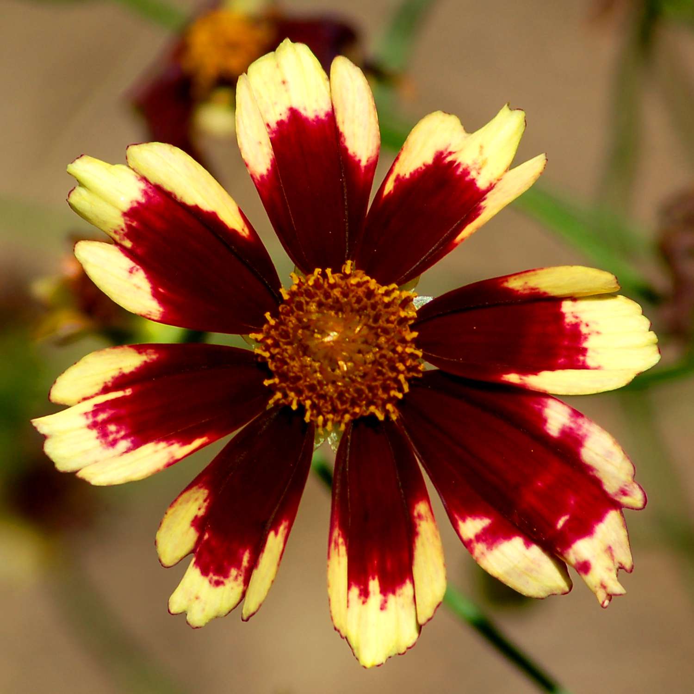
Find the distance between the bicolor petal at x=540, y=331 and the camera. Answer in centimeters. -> 7.5 cm
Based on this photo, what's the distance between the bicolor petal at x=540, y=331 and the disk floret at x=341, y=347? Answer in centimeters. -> 1.3 cm
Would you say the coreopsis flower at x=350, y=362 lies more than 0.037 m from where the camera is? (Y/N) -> Y
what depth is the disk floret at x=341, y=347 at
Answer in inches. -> 3.1 in
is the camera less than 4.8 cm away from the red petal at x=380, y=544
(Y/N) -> N
